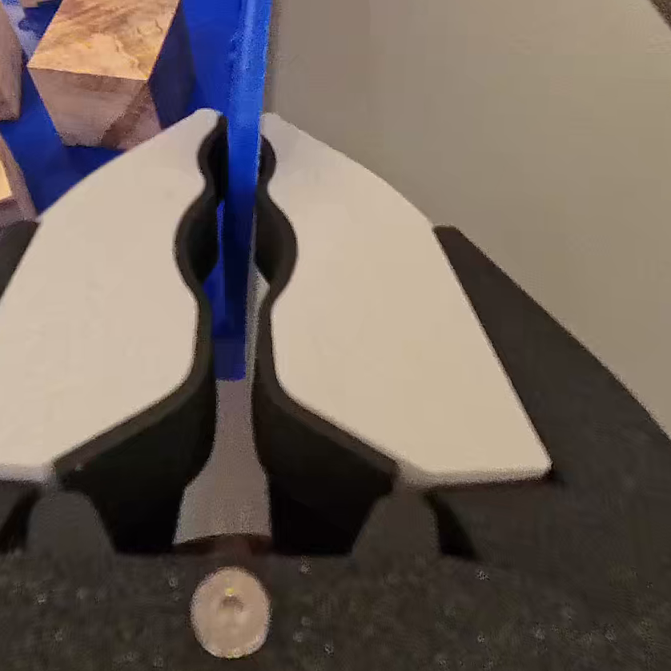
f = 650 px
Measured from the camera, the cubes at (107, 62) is 171 mm away.
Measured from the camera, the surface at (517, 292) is 89 mm away.
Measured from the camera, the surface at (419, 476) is 70 mm away.
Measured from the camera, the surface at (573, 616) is 60 mm away.
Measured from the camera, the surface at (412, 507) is 67 mm away.
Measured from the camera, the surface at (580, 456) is 74 mm away.
